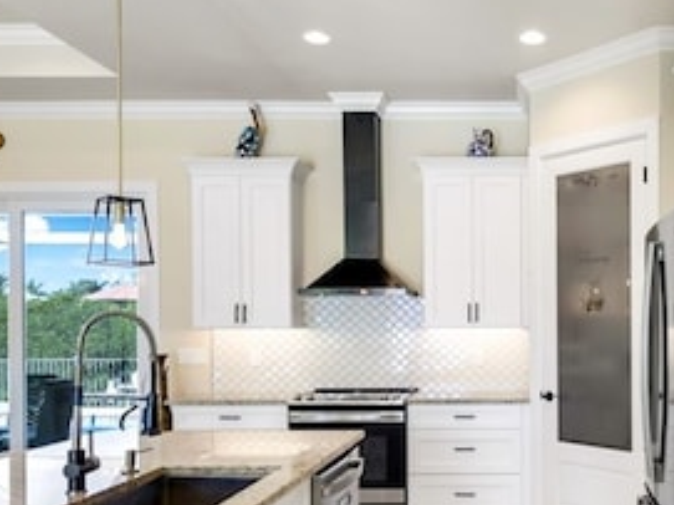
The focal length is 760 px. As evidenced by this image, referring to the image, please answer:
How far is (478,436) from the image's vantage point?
476 cm

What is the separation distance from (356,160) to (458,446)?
212 cm

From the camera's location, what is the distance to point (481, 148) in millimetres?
5270

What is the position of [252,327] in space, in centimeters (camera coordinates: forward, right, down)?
(550, -54, 53)

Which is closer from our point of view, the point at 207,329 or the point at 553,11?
the point at 553,11

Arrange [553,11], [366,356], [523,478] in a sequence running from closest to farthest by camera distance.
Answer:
[553,11]
[523,478]
[366,356]

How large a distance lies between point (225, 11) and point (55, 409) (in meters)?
3.33

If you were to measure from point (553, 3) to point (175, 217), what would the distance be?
3214 mm

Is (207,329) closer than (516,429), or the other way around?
(516,429)

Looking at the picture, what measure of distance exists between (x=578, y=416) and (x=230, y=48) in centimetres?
291

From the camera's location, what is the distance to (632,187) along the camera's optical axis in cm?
404

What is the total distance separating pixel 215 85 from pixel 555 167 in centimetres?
234

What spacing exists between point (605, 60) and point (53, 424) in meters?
4.62

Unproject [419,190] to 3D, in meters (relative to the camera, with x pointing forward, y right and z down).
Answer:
(5.58, 0.61, -0.44)

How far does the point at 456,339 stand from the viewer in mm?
5342

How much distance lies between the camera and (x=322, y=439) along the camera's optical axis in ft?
10.2

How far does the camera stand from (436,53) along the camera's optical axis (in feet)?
14.9

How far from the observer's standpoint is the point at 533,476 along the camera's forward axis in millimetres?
4576

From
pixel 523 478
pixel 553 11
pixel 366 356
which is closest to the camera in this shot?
pixel 553 11

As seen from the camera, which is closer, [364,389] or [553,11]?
[553,11]

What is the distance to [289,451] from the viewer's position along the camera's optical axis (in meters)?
2.81

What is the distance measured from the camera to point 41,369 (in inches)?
239

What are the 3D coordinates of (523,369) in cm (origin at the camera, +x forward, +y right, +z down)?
(514, 130, 81)
